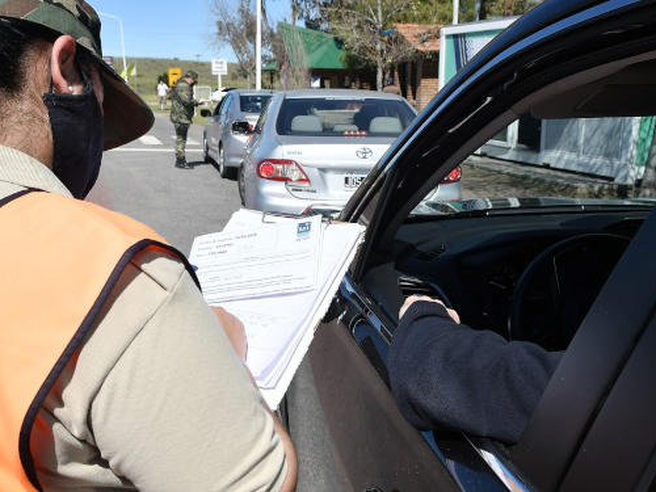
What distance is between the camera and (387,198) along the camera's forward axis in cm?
192

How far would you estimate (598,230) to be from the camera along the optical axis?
2312 millimetres

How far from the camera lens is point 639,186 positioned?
955 centimetres

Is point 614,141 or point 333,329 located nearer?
point 333,329

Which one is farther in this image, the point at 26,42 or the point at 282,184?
the point at 282,184

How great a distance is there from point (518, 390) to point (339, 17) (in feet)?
91.7

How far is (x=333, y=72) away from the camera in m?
34.7

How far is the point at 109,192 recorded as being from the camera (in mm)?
9997

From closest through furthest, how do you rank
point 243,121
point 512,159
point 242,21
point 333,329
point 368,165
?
1. point 333,329
2. point 368,165
3. point 243,121
4. point 512,159
5. point 242,21

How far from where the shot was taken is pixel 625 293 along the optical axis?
0.84 meters

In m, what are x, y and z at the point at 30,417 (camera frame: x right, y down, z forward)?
(-0.34, 0.20, 0.72)

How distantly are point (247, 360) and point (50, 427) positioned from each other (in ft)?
1.57

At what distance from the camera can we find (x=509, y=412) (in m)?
1.06

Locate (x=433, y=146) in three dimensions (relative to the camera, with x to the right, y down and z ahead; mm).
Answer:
(287, -272, 1754)

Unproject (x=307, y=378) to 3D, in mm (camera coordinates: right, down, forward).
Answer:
(-63, 408, 1962)

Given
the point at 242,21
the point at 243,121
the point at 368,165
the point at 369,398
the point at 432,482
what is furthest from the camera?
the point at 242,21

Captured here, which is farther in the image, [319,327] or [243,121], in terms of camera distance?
[243,121]

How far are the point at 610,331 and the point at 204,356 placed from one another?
53 centimetres

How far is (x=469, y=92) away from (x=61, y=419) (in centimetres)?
113

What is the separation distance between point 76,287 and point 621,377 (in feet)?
2.22

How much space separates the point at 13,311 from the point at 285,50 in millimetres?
30807

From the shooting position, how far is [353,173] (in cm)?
622

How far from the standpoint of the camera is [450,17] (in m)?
24.1
